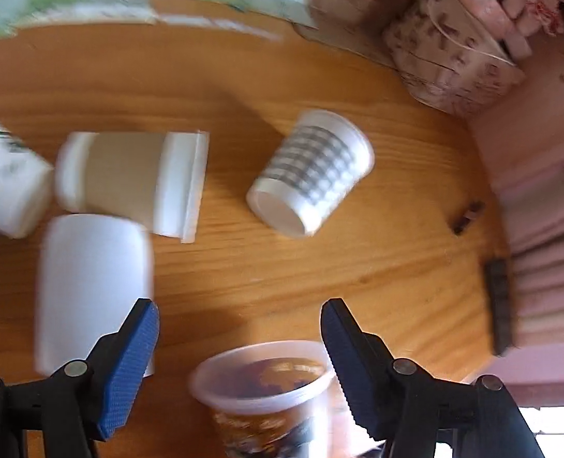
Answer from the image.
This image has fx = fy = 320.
Could you check which is nearer to the camera, the spot at x=100, y=82 or the spot at x=406, y=273?
1. the spot at x=100, y=82 2. the spot at x=406, y=273
Answer:
1.
How far is the spot at x=100, y=82 located from the spot at x=350, y=53?
1. 33cm 2. 144cm 3. 69cm 4. 16cm
Answer:
1.
In this picture, how far from the camera is the spot at x=301, y=250?
1. 15cm 2. 27cm
Answer:
2.
Depth of the spot at x=350, y=53 from the viewer?
1. 39cm 2. 72cm 3. 133cm
Answer:
1.
What distance separates the spot at x=143, y=328 from the camera?
1. 5cm 2. 10cm
Answer:
2.
Is the spot at x=124, y=386 located more distant from the camera compared to the spot at x=1, y=349?
1. Yes 2. No
Answer:
2.
